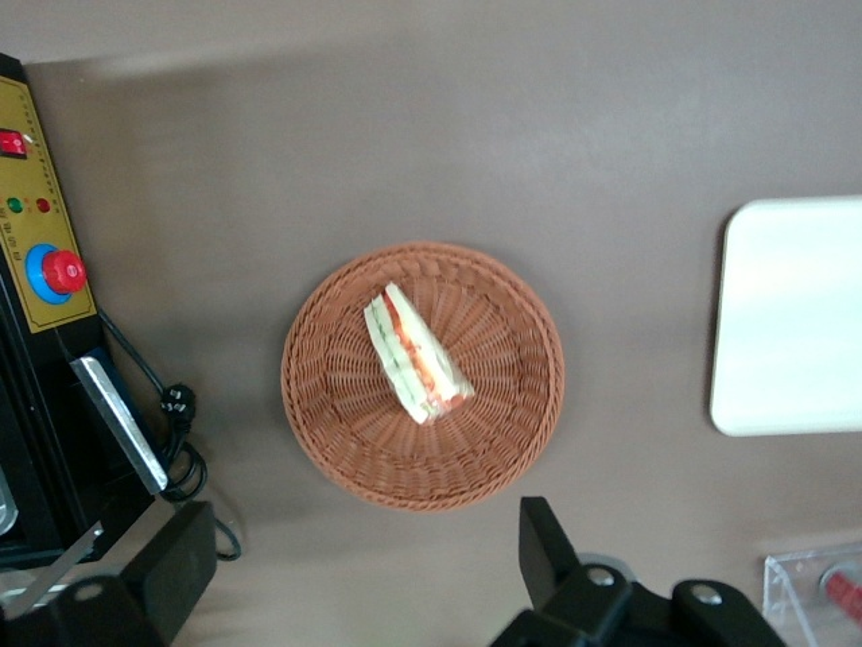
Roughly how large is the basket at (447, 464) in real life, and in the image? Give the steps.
Real size ≈ 29.1 cm
Edge pixels: (282, 376), (563, 376)
Size in pixels = 563 − 282 = 281 px
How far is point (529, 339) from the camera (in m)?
0.554
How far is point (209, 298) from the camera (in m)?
0.573
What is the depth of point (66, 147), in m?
0.536
